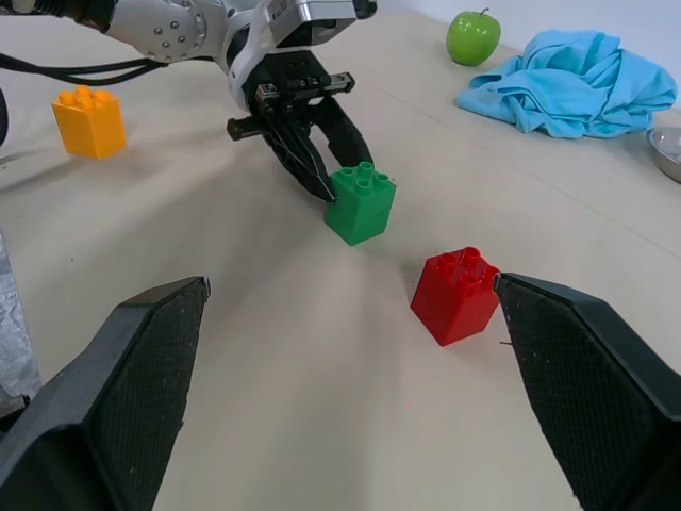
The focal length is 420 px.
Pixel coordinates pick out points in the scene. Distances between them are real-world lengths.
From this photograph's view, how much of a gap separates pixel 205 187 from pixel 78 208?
3.27 inches

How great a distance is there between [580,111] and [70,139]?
498mm

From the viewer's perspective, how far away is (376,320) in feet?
0.755

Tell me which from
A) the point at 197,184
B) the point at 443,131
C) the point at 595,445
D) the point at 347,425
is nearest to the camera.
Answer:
the point at 595,445

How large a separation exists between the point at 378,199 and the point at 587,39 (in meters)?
0.411

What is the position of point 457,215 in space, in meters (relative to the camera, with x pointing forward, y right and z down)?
(0.317, 0.092, -0.029)

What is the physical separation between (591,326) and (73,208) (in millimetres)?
297

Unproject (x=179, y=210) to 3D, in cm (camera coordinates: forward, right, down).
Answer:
(28.2, -10.5, -3.0)

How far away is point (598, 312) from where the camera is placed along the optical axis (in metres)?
0.072

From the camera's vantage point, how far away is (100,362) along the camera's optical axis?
62 mm

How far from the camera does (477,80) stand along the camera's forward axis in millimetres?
555

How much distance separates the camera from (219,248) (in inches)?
10.14

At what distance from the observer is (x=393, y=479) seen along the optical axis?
0.168 metres

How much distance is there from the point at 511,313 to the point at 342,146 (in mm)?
239

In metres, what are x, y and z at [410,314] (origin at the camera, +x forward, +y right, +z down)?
(0.237, 0.042, 0.034)

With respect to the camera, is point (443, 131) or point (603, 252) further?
point (443, 131)

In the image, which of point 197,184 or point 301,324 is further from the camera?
point 197,184

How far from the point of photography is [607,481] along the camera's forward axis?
6.4 cm

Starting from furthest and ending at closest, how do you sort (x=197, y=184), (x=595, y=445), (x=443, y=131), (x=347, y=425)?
(x=443, y=131) → (x=197, y=184) → (x=347, y=425) → (x=595, y=445)

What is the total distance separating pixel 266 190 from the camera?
310 mm

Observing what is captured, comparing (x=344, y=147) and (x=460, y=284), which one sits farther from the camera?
(x=344, y=147)

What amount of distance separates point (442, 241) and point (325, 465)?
0.173m

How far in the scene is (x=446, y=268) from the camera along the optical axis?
0.696 ft
